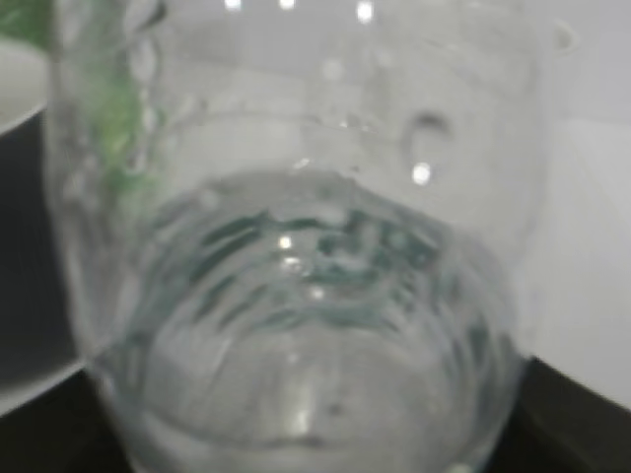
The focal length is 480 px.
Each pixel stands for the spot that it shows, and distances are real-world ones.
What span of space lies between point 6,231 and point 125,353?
0.048m

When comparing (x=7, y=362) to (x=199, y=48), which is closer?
(x=7, y=362)

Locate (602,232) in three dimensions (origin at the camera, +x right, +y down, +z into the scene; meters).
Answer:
(0.125, 0.006, 0.214)

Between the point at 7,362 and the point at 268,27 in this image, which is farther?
the point at 268,27

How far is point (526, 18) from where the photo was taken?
0.295 meters

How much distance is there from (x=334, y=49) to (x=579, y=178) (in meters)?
0.168

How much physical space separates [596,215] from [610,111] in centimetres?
12.6

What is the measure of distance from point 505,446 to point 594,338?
0.407 feet

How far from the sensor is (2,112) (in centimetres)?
14.5

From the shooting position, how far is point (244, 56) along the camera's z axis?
33.1 centimetres

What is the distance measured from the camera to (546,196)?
24.0 centimetres

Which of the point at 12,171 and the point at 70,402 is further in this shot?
the point at 12,171

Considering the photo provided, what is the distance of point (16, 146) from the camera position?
10.8 cm

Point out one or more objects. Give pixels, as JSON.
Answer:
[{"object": "clear ribbed bottle", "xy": [297, 286]}]

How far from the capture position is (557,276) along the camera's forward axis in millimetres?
191

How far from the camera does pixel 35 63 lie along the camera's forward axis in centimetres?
13.8

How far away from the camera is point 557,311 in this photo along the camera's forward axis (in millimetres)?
175

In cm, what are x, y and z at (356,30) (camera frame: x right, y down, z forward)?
(2.5, -12.2, 31.4)
